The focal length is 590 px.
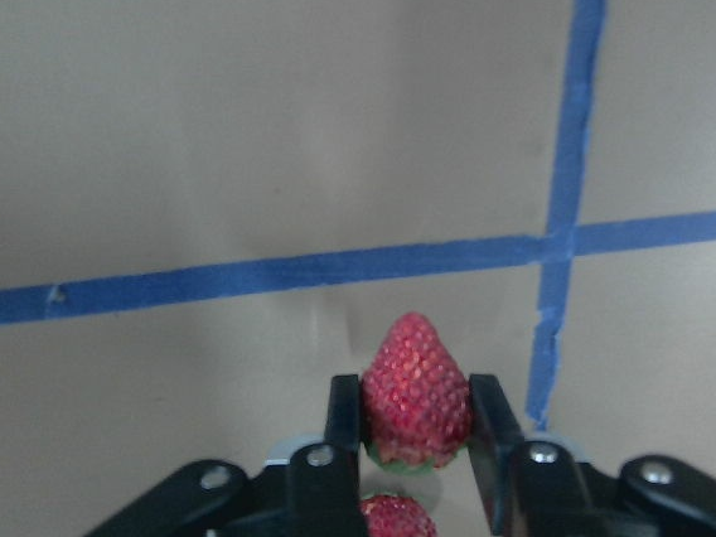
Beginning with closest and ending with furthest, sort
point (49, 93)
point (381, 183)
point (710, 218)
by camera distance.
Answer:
point (49, 93), point (381, 183), point (710, 218)

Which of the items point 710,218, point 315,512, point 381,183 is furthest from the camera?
point 710,218

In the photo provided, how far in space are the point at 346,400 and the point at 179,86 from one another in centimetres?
8.3

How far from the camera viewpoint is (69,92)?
0.134 m

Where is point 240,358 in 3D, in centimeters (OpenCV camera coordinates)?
(-3.3, 2.6, 16.8)

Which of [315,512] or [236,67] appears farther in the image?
[236,67]

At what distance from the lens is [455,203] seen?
0.528 ft

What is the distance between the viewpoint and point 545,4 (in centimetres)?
14.5

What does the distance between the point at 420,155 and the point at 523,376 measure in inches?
3.23

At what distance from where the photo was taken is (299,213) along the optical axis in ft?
0.506

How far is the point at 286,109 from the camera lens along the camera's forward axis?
0.144 m

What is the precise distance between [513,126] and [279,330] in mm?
85

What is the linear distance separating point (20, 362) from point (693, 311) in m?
0.203

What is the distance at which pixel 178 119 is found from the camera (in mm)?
140

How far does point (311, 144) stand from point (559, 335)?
0.099m

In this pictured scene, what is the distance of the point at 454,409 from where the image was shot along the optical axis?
5.60 inches

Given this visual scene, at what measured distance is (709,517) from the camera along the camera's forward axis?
0.303 feet

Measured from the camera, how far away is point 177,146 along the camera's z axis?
0.468 feet

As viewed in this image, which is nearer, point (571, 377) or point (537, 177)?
point (537, 177)

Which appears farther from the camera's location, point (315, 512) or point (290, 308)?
point (290, 308)

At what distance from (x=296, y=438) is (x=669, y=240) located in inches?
5.02

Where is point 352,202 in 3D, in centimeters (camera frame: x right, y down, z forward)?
(-0.1, -1.7, 15.6)

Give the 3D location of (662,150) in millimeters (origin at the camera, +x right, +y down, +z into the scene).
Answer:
(87, -34, 166)
